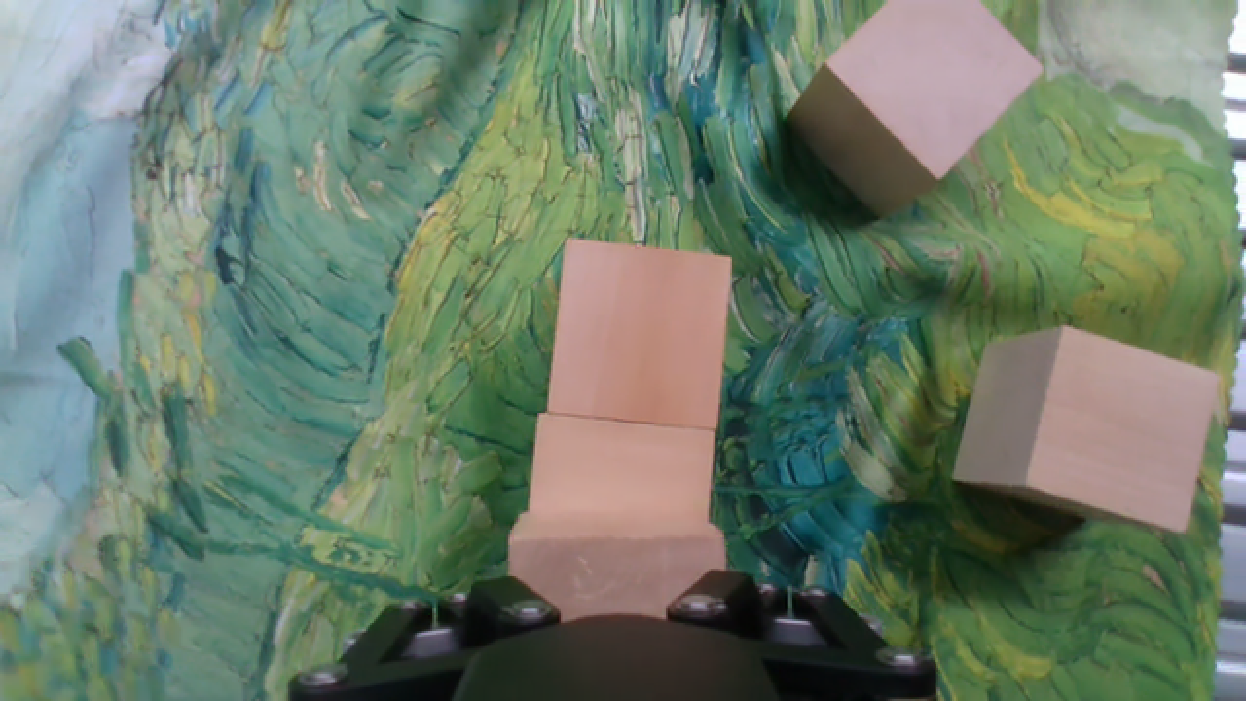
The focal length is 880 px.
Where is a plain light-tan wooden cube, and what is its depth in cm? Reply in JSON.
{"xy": [1093, 409], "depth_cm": 30.8}
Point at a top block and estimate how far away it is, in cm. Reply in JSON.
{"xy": [643, 295], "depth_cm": 30.0}
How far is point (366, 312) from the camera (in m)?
0.346
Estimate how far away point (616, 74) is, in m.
0.363
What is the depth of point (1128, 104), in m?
0.381
